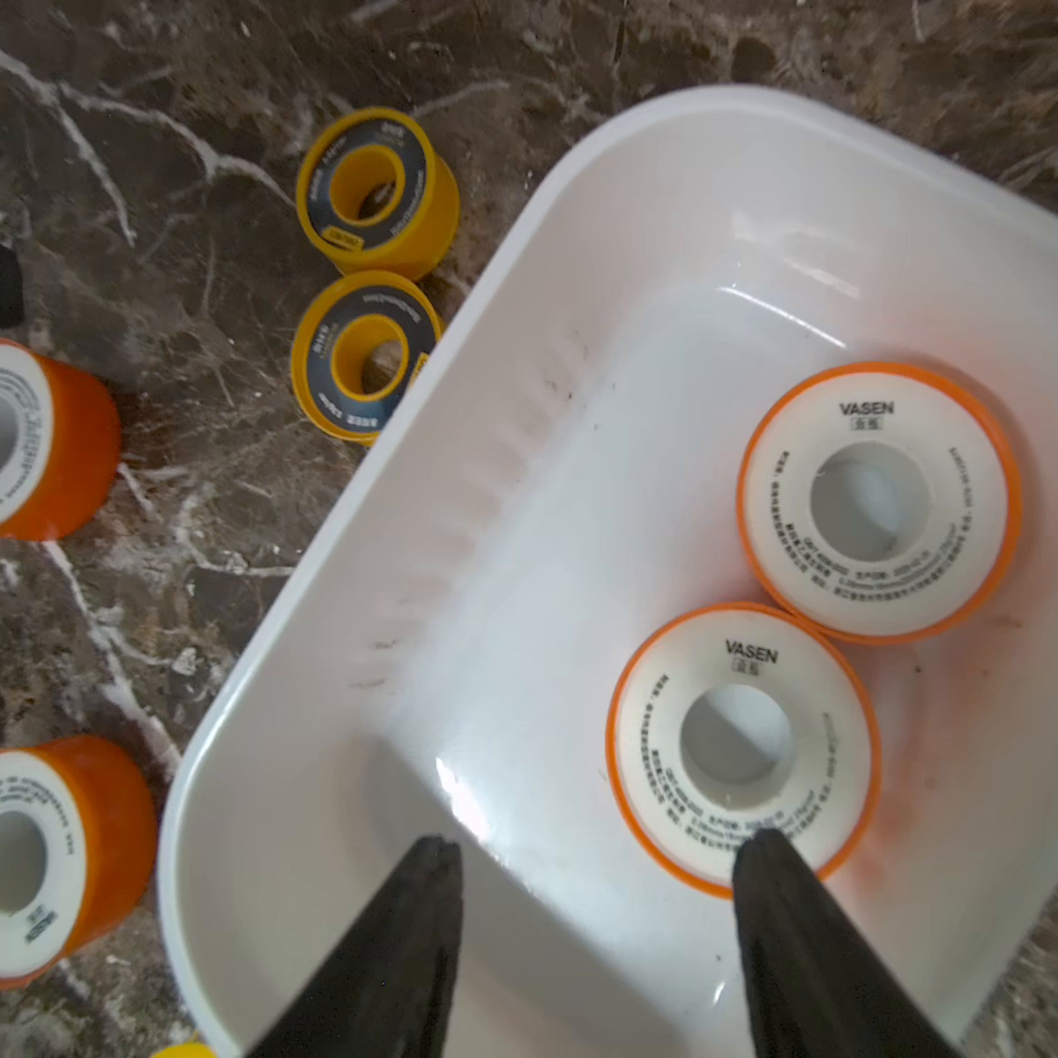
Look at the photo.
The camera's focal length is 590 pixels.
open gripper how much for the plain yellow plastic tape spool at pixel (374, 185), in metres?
0.053

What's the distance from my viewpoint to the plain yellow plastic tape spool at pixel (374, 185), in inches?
8.9

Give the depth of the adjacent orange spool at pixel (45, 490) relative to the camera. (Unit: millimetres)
218

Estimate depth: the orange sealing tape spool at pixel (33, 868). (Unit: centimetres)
20.5

